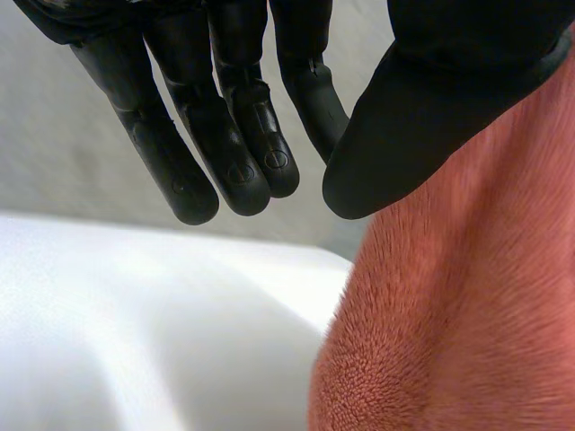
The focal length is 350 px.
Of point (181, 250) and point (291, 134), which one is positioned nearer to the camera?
point (181, 250)

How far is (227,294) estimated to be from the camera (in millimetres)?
549

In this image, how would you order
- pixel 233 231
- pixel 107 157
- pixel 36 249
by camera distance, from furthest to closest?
pixel 233 231 > pixel 107 157 > pixel 36 249

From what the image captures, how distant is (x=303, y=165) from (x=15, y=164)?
0.569m

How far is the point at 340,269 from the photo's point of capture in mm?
855

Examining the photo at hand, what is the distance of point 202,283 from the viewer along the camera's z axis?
0.548 metres

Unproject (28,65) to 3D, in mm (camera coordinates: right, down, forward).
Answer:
(-373, -220, 502)

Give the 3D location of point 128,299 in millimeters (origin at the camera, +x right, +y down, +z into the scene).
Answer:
(-195, 99, 430)

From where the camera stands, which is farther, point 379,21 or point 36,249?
point 379,21

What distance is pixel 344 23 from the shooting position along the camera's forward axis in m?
0.812

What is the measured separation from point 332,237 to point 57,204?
68.1cm

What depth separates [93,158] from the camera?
58.7 cm

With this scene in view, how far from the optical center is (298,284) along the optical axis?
0.695 metres

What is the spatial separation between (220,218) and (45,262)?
374mm

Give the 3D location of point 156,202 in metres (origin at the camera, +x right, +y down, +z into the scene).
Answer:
(-0.252, -0.031, 0.675)

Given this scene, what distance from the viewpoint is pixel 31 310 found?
0.346m

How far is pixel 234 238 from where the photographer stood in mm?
800

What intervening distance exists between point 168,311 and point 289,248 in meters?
0.466

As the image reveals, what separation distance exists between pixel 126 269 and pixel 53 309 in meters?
0.137

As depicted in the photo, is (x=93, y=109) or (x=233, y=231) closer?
(x=93, y=109)

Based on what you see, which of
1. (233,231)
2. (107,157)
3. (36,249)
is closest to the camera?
(36,249)

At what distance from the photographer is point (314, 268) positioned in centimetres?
80.1

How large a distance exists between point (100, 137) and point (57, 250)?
0.210 metres
